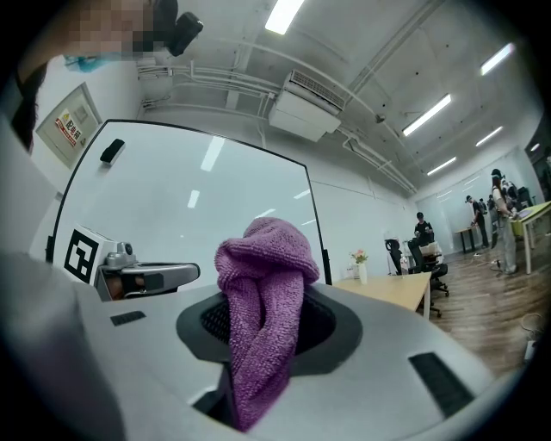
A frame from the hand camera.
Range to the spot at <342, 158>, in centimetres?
Roughly 238.4 centimetres.
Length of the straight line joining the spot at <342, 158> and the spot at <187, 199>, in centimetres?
Roughly 287.3 centimetres.
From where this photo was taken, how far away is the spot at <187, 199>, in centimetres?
Roughly 41.5 centimetres.
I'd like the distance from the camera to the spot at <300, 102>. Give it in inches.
Roughly 51.3 inches.
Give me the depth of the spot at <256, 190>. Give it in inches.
Roughly 22.9 inches.
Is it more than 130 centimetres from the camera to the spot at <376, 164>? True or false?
True.
